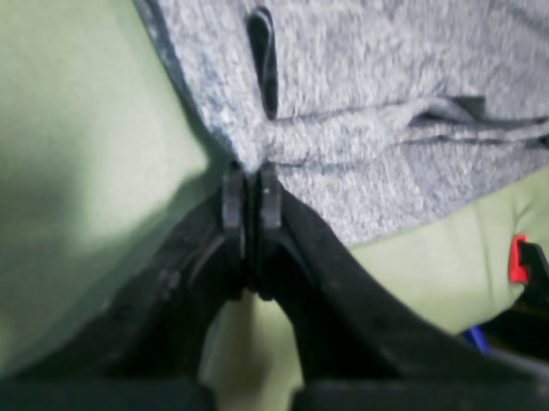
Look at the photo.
The range from the camera to the surface at (337,266) is 7 centimeters.
The photo places the surface at (359,134) at a depth of 14 centimeters.
Of the surface at (237,240) and the surface at (477,196), the more distant from the viewpoint is the surface at (477,196).
The surface at (142,120) sits 10 centimeters from the camera.
Measured from the camera, the surface at (361,197) is 14 centimeters away.
The estimated distance from the surface at (361,197) to the surface at (237,240) is 8 centimeters.
The photo places the surface at (183,274) at a depth of 7 centimeters.
